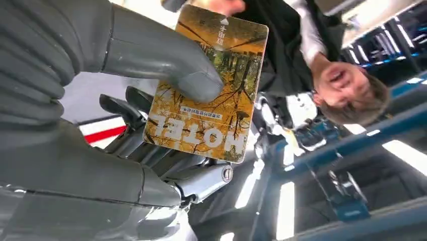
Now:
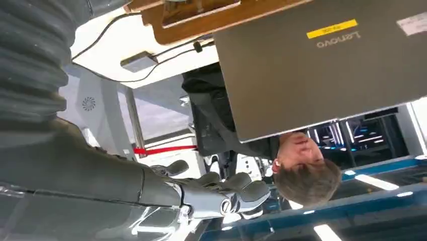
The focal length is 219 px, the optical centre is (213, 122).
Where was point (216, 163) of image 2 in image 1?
[266, 105]
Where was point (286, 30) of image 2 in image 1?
out of view
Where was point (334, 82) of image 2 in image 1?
out of view
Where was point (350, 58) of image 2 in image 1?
out of view
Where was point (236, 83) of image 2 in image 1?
out of view
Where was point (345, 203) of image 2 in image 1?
[415, 113]
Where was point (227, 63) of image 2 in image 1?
out of view
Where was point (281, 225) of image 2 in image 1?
[345, 153]
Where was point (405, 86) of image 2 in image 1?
out of view
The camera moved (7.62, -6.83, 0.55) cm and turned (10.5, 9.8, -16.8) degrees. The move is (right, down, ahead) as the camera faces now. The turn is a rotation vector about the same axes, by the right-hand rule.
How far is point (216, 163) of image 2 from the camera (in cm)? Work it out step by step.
In image 1: (266, 105)
Lens distortion: small
Corrected for the turn = (266, 105) rotated by (-10.5, -9.8, 16.8) degrees = (225, 155)
Shift in x = 225 - 216 = 9 px, too small to triangulate
Depth: about 202.1 cm
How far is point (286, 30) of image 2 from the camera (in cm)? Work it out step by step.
In image 1: out of view, so can't triangulate
Depth: about 34.3 cm
